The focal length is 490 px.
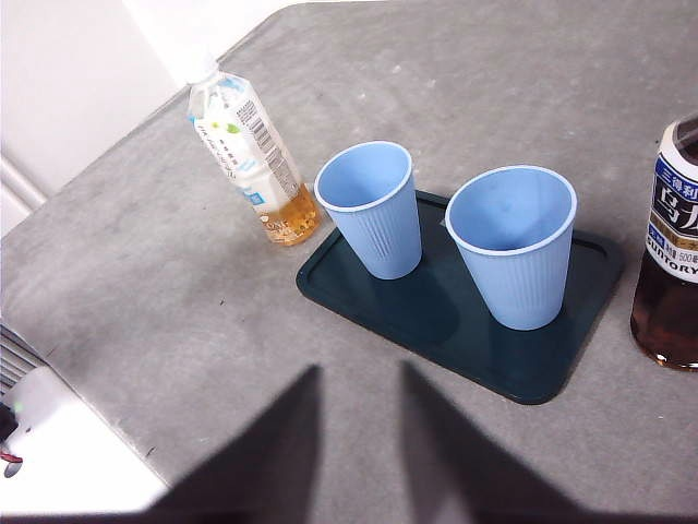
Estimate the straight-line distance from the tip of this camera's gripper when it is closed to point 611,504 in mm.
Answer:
260

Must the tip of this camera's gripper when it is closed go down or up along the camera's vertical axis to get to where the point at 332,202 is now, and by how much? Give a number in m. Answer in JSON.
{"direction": "up", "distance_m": 0.079}

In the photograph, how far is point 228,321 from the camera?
49.4 centimetres

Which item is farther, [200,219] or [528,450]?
[200,219]

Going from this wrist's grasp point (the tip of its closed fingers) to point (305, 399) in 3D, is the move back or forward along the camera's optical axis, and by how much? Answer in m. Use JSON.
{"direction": "back", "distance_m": 0.024}

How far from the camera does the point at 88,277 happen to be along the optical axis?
61.9 centimetres

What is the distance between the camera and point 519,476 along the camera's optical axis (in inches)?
2.90

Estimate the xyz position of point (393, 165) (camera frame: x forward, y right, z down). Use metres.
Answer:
(0.422, 0.031, -0.082)

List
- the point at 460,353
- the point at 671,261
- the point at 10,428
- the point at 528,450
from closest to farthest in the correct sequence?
the point at 671,261, the point at 528,450, the point at 460,353, the point at 10,428

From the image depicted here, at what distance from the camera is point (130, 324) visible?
0.538m

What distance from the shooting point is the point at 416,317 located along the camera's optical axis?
423mm

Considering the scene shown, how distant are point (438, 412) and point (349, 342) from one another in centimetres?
34.0

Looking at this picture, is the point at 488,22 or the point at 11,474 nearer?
the point at 11,474

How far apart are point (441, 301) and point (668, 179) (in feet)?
0.705

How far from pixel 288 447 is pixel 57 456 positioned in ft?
1.559

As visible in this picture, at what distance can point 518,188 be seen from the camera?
358 mm

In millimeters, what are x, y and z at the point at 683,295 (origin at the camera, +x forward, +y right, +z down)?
(279, 184, 20)

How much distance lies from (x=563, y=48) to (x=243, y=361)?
0.523 meters

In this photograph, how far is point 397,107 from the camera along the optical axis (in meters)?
0.639

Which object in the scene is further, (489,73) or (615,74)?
(489,73)

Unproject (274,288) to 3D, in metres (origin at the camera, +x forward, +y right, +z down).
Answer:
(0.503, -0.085, 0.029)

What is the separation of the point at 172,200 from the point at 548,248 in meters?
0.526

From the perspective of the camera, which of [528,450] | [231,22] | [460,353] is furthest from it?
[231,22]

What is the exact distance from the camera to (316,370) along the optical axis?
425 mm

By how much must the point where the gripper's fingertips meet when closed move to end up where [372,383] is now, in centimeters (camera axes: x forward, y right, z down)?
(27.6, 1.1, 7.1)

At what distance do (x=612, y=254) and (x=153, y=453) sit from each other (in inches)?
16.44

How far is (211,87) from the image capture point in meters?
0.413
